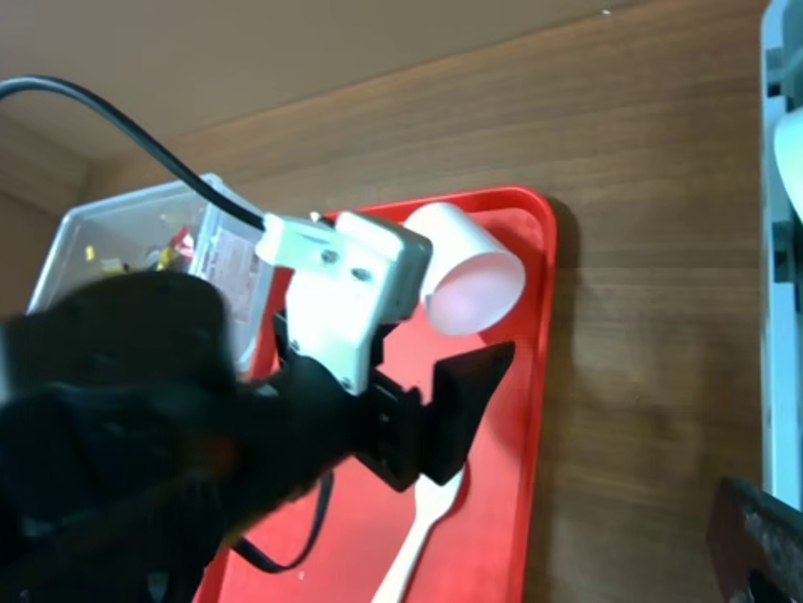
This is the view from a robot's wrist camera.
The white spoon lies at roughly 38.8 cm from the camera.
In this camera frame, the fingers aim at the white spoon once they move down.
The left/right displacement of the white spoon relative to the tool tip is 2.3 cm to the left.
